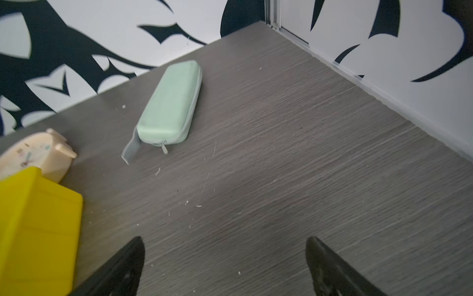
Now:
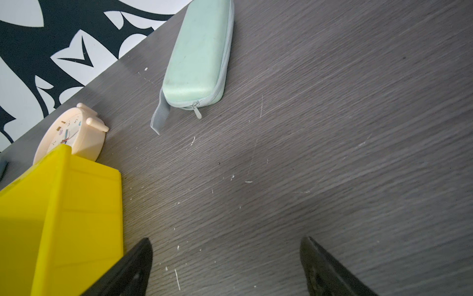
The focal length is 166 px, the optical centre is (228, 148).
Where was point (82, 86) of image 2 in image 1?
[53, 113]
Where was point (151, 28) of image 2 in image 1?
[134, 74]
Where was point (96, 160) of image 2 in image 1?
[59, 183]
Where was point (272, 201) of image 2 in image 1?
[214, 221]
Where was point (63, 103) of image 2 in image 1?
[27, 125]
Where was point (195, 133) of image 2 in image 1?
[160, 165]
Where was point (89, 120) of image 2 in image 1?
[58, 145]
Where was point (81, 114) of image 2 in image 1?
[51, 140]
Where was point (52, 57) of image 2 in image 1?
[26, 82]
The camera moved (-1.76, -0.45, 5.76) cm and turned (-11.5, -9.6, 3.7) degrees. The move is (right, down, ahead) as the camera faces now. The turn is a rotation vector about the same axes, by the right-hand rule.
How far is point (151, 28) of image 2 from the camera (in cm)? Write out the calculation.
In image 1: (134, 74)
Lens distortion: small, but non-square pixels can throw off triangulation
Depth by eye ≈ 38.9 cm
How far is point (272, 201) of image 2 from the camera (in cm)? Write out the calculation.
In image 1: (214, 221)
Lens distortion: small
Corrected for the turn = (214, 221) rotated by (11.5, 9.6, -3.7) degrees = (245, 184)
Shift in x = 245 - 272 = -27 px
Pixels from centre = 245 - 228 = 17 px
Depth = (focal length * move right - pixels from centre * move ahead) / shift = (166 * (-1.76) - 17 * 5.76) / (-27) = (-292.16 - 97.92) / (-27) = -390.08 / (-27) = 14.4 cm
